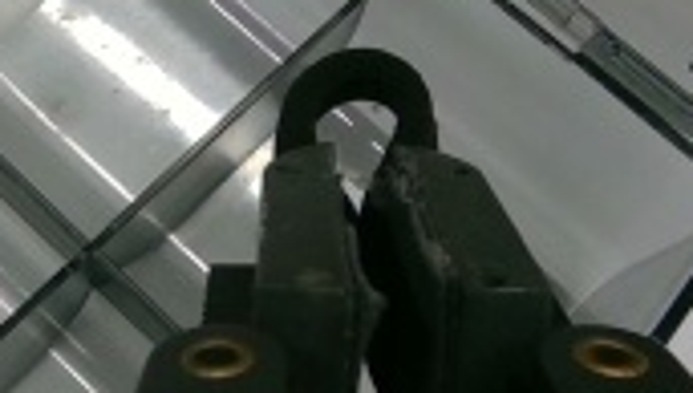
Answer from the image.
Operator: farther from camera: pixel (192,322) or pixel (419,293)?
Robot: pixel (192,322)
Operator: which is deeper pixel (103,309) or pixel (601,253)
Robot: pixel (601,253)
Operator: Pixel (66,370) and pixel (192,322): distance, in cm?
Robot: 2.1 centimeters
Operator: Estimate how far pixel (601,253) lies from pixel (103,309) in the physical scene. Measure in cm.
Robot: 8.6 centimeters
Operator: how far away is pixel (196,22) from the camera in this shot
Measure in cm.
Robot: 15.9 centimeters
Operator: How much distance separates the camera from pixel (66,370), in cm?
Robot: 13.4 centimeters
